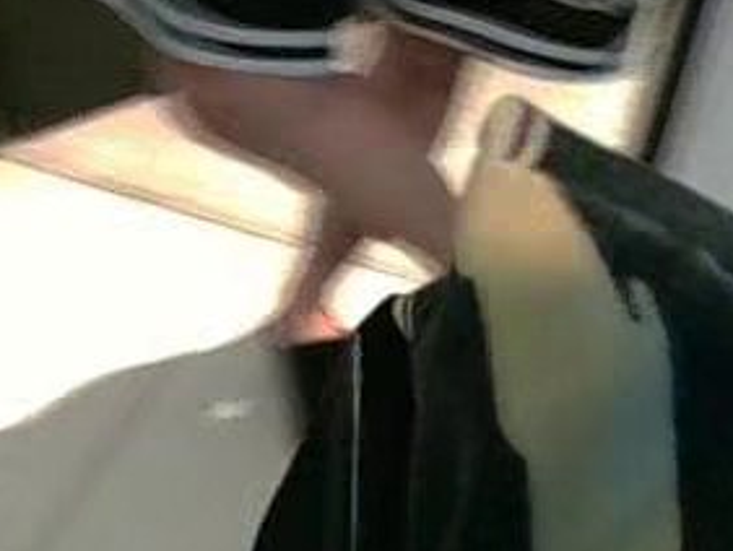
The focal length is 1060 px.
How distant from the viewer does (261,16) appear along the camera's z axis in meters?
0.70

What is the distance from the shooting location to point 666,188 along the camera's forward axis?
0.08 m

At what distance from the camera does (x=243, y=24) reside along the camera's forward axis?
706mm

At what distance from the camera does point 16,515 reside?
1.04 meters

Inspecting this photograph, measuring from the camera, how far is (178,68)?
2.527 ft
